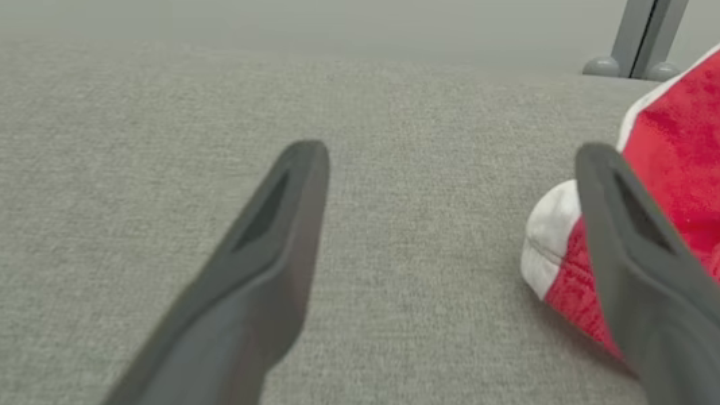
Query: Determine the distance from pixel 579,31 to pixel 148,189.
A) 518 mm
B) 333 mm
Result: A)
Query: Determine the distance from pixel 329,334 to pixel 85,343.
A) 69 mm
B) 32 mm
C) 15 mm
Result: A)
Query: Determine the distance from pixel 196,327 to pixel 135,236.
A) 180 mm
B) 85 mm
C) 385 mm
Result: A)
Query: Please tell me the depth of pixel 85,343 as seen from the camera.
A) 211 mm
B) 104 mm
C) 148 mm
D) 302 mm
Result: A)
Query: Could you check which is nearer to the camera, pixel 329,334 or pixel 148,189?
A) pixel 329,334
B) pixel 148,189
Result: A)
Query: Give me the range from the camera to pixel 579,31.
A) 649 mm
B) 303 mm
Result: A)
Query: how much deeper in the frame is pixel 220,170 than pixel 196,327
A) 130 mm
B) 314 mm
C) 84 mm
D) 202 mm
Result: D)
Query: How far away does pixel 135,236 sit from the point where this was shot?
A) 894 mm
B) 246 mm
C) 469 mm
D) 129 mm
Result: B)
